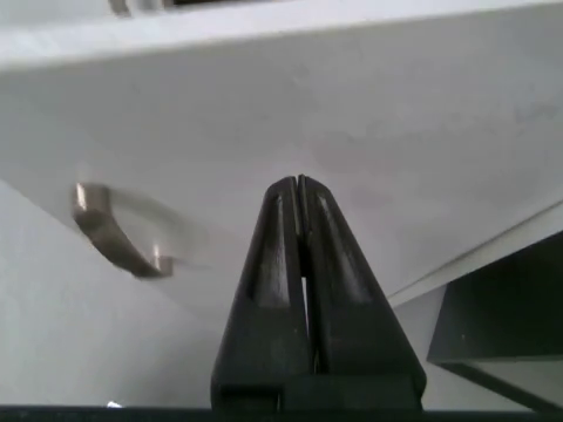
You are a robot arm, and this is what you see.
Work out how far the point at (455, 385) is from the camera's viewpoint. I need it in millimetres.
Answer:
About 895 mm.
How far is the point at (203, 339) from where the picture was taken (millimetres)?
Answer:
About 900 mm.
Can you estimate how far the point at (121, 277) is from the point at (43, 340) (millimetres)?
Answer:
About 220 mm.
